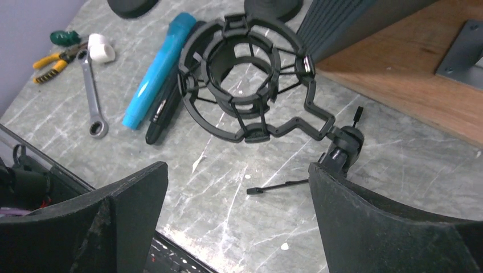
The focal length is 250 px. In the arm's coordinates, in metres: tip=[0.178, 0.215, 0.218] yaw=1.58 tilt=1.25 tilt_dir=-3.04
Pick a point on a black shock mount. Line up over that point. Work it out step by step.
Black shock mount: at (245, 85)
Where the gripper would land: (285, 201)
Gap right in the picture ≈ -0.055 m
Gap up in the picture ≈ 0.191 m
Picture right, in the arm's axes = (cos(yaw), sin(yaw)) = (cos(1.58), sin(1.58)) = (-0.009, 1.000)
Picture up, in the arm's axes = (-sin(yaw), cos(yaw)) = (-1.000, -0.009)
Move = gap right · picture right + gap up · picture up = -0.055 · (-0.009, 1.000) + 0.191 · (-1.000, -0.009) = (-0.191, -0.057) m
Target = tip + move = (0.178, 0.215) + (-0.191, -0.057) = (-0.013, 0.158) m
Length of the move = √((-0.191)² + (-0.057)²) = 0.199 m
Lined up to begin with (within 0.02 m)? 0.199 ≥ 0.02, so no
